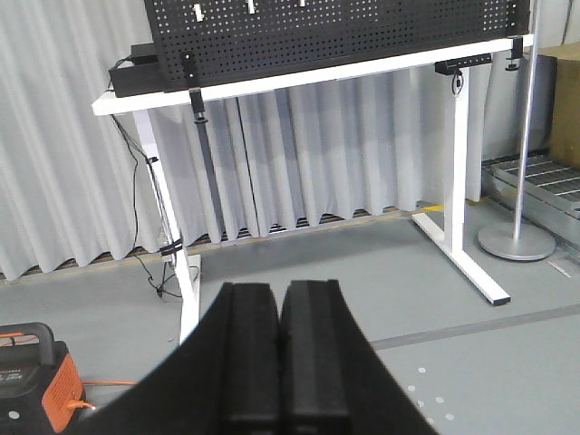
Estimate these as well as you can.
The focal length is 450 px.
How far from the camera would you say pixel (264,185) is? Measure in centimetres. 201.8 centimetres.
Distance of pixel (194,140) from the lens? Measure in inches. 74.4 inches.
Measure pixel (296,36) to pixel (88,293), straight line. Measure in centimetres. 137.4 centimetres.
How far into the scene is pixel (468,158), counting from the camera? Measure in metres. 2.079 metres.
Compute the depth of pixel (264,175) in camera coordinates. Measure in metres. 2.006 metres.
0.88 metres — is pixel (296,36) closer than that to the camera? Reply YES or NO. NO.
